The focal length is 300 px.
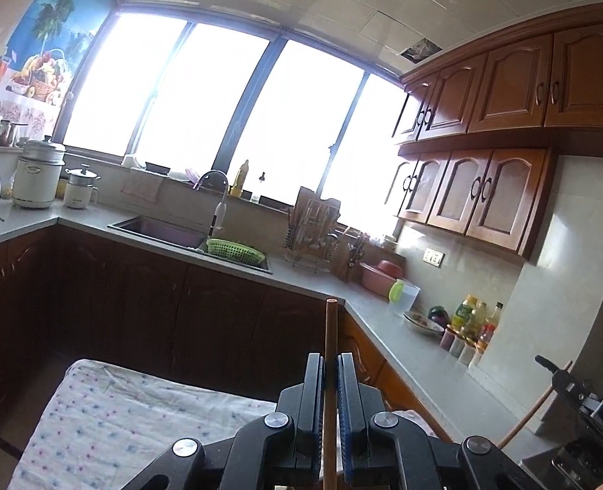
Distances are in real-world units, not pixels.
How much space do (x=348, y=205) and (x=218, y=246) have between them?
3.160 ft

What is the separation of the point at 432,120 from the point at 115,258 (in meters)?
1.593

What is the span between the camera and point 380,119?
186.4cm

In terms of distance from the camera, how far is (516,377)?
666mm

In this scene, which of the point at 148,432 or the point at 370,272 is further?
the point at 370,272

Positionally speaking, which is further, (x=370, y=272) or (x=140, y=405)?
(x=370, y=272)

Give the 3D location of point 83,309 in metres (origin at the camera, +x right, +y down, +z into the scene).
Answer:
(-0.991, 0.245, 1.049)

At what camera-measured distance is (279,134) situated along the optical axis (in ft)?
5.792

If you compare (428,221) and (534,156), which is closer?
(534,156)

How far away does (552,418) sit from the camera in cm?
50.8

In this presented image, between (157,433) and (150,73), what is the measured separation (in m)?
2.003

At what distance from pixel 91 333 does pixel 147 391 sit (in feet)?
3.166

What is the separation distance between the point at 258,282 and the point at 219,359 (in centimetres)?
40.1

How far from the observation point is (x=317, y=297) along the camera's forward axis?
127.2 centimetres

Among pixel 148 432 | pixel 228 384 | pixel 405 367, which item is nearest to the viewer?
pixel 148 432

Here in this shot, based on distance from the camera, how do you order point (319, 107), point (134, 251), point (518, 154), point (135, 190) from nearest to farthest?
point (518, 154) → point (134, 251) → point (135, 190) → point (319, 107)

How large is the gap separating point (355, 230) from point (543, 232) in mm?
1288

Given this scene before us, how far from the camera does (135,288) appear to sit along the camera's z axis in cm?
109.8

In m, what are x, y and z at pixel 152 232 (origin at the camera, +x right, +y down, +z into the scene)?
(-0.763, -0.083, 1.383)

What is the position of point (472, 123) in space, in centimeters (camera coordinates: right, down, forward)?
(68.7, -53.5, 101.6)

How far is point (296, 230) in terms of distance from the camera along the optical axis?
1.551 metres

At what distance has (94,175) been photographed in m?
1.218

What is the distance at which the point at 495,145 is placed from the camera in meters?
0.973
